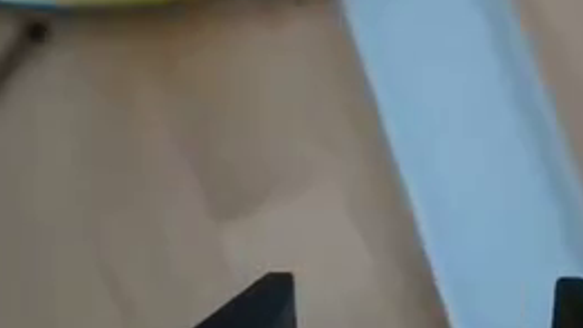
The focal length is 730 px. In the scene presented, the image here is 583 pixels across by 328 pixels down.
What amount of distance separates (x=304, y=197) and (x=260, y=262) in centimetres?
2.6

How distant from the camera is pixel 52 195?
261mm

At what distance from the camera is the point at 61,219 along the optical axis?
25.8cm

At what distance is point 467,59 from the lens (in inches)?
9.36

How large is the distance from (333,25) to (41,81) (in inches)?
4.25

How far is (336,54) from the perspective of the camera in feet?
0.820

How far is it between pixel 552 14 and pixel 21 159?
0.191 m

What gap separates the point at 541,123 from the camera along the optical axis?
0.229 metres

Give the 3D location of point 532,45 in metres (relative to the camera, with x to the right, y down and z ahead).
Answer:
(0.080, -0.039, 0.236)

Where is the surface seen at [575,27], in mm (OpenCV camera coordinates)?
(94, -45, 235)

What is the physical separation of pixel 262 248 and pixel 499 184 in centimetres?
8.0

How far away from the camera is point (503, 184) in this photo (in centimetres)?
22.8

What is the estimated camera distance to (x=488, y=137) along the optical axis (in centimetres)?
23.1

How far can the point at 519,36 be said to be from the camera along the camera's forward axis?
23.6 centimetres

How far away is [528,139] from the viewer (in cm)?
22.9

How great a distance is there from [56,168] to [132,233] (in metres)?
0.038

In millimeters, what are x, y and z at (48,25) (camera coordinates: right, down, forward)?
(-89, -51, 275)

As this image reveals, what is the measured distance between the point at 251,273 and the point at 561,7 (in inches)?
5.34
